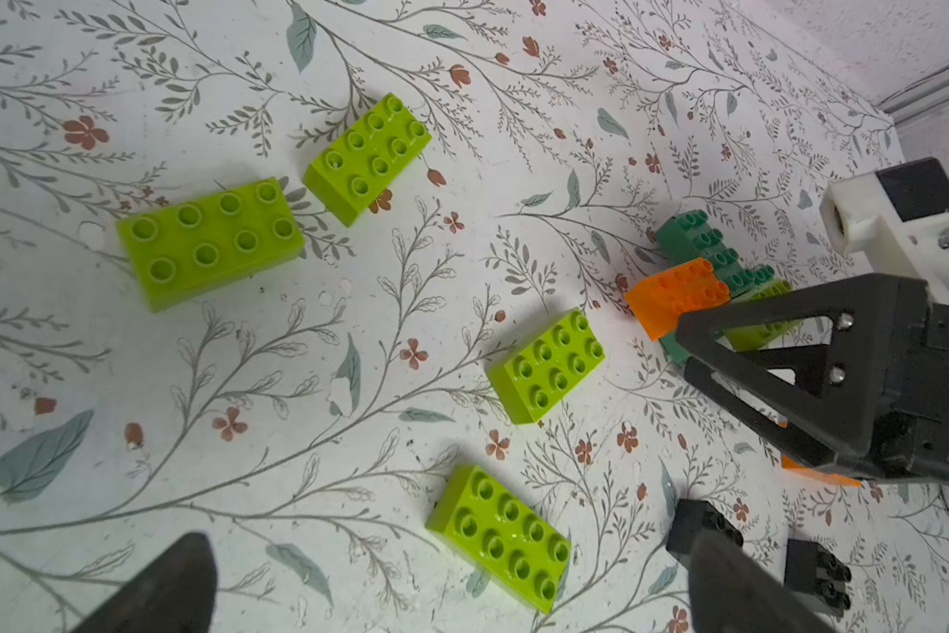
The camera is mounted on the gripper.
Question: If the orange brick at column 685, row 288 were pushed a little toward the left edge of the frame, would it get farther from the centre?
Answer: No

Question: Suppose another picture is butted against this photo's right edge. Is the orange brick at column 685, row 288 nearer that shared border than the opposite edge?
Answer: Yes

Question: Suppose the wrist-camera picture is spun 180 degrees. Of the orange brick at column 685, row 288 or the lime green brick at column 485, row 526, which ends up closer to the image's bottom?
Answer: The orange brick

